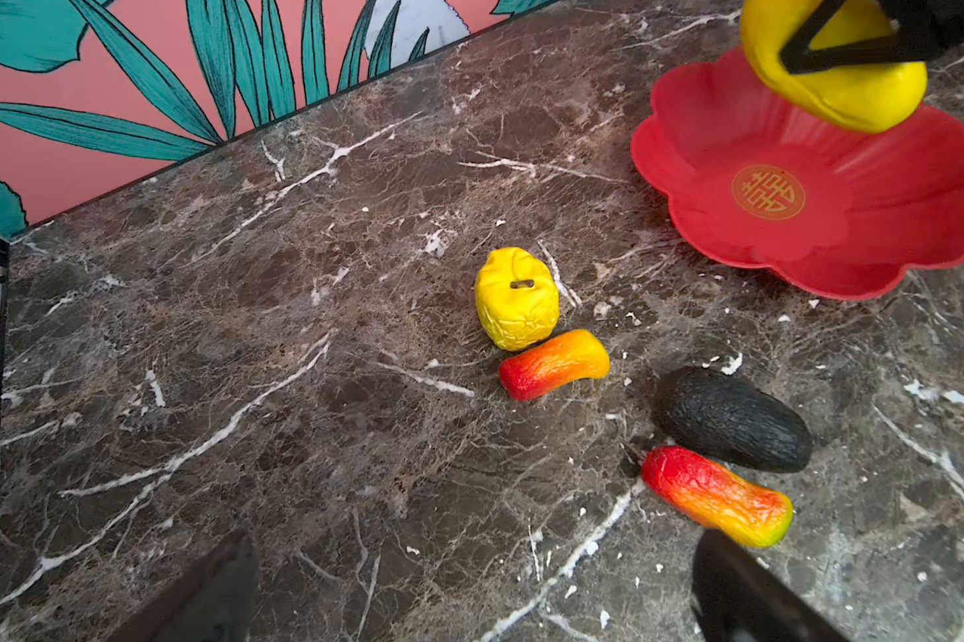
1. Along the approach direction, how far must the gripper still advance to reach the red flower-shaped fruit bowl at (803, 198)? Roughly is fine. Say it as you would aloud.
thirty-three centimetres
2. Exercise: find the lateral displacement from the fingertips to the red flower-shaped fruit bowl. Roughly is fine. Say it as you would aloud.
right: thirty centimetres
